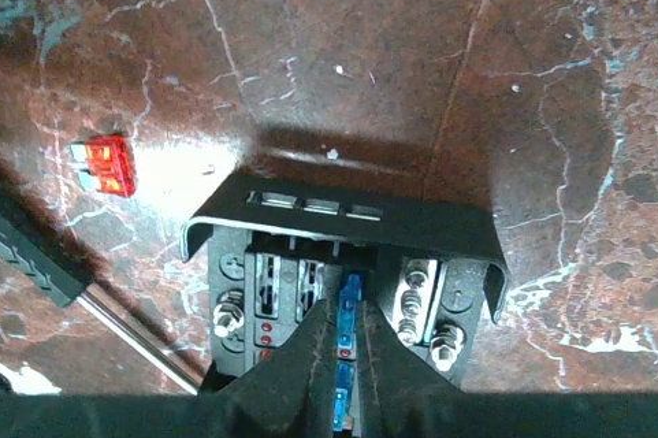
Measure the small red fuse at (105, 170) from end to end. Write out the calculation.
Real size ≈ 1.8 cm
Endpoints: (97, 137), (111, 194)
Size in pixels = √((111 − 97)² + (194 − 137)²) = 59 px
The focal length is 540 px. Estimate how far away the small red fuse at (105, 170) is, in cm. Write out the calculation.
Distance = focal length × real size ÷ size in pixels = 540 × 1.8 ÷ 59 = 16.5 cm
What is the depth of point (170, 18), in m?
0.148
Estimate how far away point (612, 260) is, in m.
0.167
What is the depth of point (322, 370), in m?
0.102
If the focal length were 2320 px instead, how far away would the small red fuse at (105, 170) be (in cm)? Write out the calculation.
Distance = focal length × real size ÷ size in pixels = 2320 × 1.8 ÷ 59 = 70.8 cm
